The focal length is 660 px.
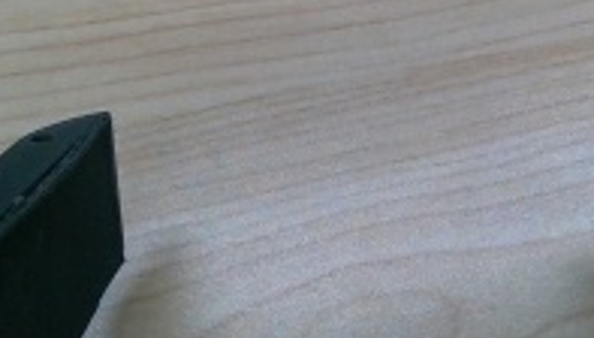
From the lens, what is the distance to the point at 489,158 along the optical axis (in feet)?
0.38

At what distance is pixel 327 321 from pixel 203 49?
0.192 ft

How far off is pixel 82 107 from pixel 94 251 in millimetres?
46

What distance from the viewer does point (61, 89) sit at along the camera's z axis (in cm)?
12.8

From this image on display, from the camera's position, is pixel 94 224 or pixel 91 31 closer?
pixel 94 224

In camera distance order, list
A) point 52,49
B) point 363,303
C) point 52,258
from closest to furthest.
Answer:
1. point 52,258
2. point 363,303
3. point 52,49

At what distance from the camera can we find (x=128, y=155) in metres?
0.12

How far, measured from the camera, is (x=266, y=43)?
13.0 centimetres

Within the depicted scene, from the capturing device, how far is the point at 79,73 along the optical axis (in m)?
0.13

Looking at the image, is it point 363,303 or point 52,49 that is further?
point 52,49

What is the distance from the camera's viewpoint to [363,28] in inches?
5.12

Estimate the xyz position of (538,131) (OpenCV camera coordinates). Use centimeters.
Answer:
(4.4, -0.7, 11.7)

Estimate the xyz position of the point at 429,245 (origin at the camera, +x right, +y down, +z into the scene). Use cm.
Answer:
(2.2, 1.3, 10.9)

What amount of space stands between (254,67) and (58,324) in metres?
0.06

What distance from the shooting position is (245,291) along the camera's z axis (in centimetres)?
10.8

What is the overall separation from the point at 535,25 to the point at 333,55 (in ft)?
0.14

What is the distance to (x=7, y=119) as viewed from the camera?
126 mm

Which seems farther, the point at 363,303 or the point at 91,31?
the point at 91,31

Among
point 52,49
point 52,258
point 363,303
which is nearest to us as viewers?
point 52,258

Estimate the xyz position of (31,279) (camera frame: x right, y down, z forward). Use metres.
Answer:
(-0.028, 0.012, 0.073)

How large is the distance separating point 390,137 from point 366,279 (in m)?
0.03

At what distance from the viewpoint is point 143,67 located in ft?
0.42

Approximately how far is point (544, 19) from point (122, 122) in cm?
8.6
